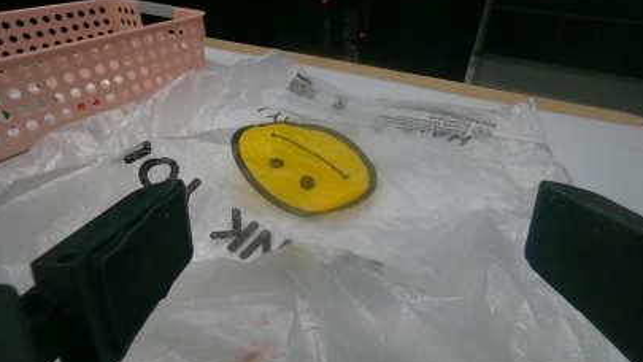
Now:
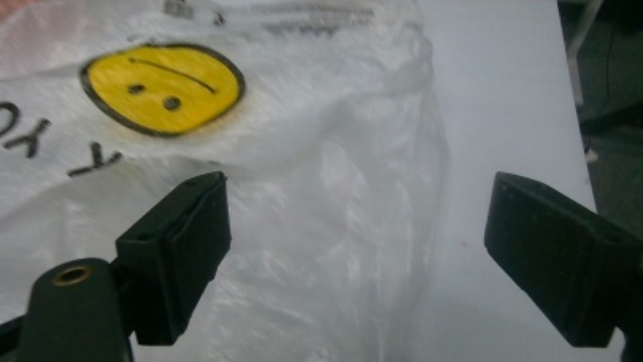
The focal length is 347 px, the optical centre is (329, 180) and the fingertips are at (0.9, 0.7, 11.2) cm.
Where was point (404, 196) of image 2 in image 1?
[568, 332]
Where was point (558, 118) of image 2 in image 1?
out of view
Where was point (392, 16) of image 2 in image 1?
[517, 132]
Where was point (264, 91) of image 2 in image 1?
[394, 186]
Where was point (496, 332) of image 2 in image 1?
out of view
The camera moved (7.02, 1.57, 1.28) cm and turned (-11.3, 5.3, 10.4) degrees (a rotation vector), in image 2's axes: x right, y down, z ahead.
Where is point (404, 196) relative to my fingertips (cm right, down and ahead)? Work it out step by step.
Same point in image 1: (568, 332)
Lens distortion: small
Corrected for the turn = (568, 332) rotated by (11.3, -5.3, -10.4) degrees = (528, 213)
Disparity in x = 528 - 404 = 124 px
Pixels from centre = 528 - 329 = 199 px
Depth = (focal length × move right - pixels from centre × move ahead) / disparity = (347 × 7.02 - 199 × 1.28) / 124 = (2435.94 - 254.72) / 124 = 2181.22 / 124 = 17.6 cm
Right of the camera = (x - centre x) × depth / focal length = (404 - 329) × 17.6 / 347 = 3.8 cm
Down from the camera = (y - centre y) × depth / focal length = (196 - 180) × 17.6 / 347 = 0.8 cm
From the fingertips = (right, down, depth) - fingertips = (3.8, 0.8, 17.6) - (0.9, 0.7, 11.2) = (2.9, 0.1, 6.4) cm
Would the fingertips close on that exact spot? no
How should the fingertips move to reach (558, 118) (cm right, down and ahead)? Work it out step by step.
Same point in image 1: out of view, so can't triangulate
Estimated depth ≈ 21.7 cm
Right of the camera ≈ 14.5 cm
Down from the camera ≈ -4.0 cm
From the fingertips = (right, down, depth) - fingertips = (14.5, -4.0, 21.7) - (0.9, 0.7, 11.2) = (13.6, -4.7, 10.5) cm
Would the fingertips close on that exact spot? no
